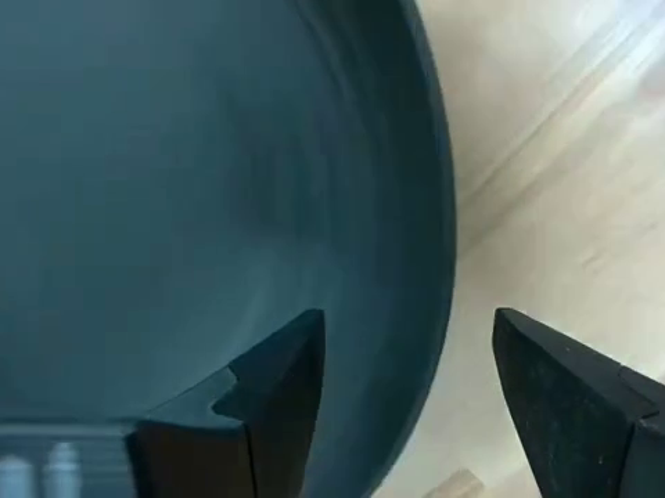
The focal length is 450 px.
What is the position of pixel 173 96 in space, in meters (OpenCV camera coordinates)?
(-0.044, -0.042, 0.129)

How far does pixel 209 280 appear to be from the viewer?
14.2 centimetres

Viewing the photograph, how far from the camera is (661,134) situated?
0.374 feet

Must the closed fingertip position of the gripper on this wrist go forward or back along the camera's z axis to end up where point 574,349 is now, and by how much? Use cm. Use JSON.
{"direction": "back", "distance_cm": 3.0}

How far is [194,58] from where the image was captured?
125 mm

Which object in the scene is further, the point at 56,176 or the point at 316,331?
the point at 56,176

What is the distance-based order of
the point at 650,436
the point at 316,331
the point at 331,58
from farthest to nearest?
1. the point at 331,58
2. the point at 316,331
3. the point at 650,436

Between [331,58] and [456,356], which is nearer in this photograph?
[331,58]

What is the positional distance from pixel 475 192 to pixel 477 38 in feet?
0.139

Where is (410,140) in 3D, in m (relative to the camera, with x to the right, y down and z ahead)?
(0.021, -0.029, 0.120)

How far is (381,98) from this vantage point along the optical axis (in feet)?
0.391

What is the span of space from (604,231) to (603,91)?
0.129ft

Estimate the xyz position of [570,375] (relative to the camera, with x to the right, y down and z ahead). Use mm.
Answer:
(39, 21, 69)

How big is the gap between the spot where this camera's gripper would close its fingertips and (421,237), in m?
0.029

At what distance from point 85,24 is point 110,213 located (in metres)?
0.052

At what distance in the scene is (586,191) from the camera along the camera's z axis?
122mm

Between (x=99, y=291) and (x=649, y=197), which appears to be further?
(x=99, y=291)

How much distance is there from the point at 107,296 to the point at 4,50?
0.245 feet

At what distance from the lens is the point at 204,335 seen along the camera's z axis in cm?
14.7

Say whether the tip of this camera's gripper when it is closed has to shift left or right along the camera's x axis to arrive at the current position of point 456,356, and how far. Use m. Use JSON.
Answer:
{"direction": "right", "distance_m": 0.021}

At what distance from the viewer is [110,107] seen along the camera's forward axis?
0.132 meters

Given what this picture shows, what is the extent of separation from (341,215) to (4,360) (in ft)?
0.409

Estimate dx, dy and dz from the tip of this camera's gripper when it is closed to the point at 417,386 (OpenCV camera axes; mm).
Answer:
(5, 22, 25)

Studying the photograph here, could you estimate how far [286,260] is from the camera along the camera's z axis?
0.137 metres

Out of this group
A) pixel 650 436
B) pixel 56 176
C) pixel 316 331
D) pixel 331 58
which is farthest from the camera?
pixel 56 176

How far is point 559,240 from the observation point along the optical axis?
128 mm
